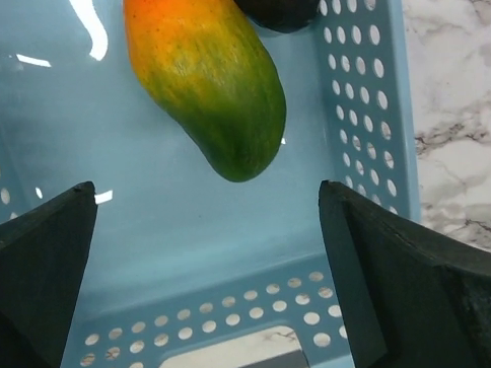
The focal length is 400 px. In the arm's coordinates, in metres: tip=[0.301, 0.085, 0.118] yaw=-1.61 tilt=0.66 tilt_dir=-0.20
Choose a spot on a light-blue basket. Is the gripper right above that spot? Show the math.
Light-blue basket: pixel (22, 102)
Going straight down, the gripper lands at: (199, 153)
Gap right in the image: about -0.098 m
Gap up in the image: about 0.026 m
Image right, in the arm's axes = (cos(yaw), sin(yaw)) = (cos(-1.61), sin(-1.61)) = (-0.039, -0.999)
Image up, in the arm's axes = (-sin(yaw), cos(yaw)) = (0.999, -0.039)
Move = gap right * image right + gap up * image up = -0.098 * (-0.039, -0.999) + 0.026 * (0.999, -0.039) = (0.030, 0.097) m
Target = tip + move = (0.301, 0.085) + (0.030, 0.097) = (0.331, 0.182) m
Length of the move = sqrt(0.030^2 + 0.097^2) = 0.102 m
Lined up (within 0.02 m)? 0.102 >= 0.02, so no
